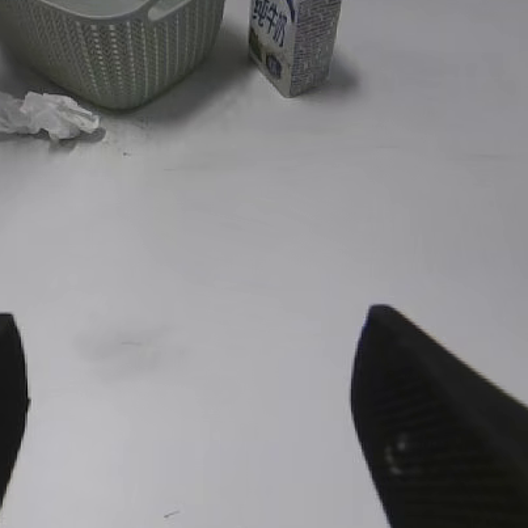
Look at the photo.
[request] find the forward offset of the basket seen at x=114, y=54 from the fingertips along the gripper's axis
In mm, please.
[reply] 344 millimetres.
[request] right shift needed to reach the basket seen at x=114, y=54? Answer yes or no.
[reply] No.
